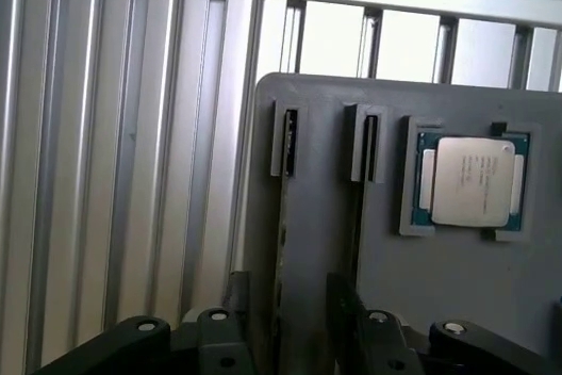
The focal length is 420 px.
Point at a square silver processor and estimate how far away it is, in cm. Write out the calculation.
Location: (474, 167)
Endpoints: (469, 225), (477, 137)
Span in the image = sqrt((477 - 469)^2 + (225 - 137)^2) = 88 px
True span ≈ 4.2 cm
Distance from the camera = focal length * true span / span in the image = 420 * 4.2 / 88 = 20.0 cm
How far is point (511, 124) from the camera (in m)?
0.200
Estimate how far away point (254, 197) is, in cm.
21.5
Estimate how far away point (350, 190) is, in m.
0.211
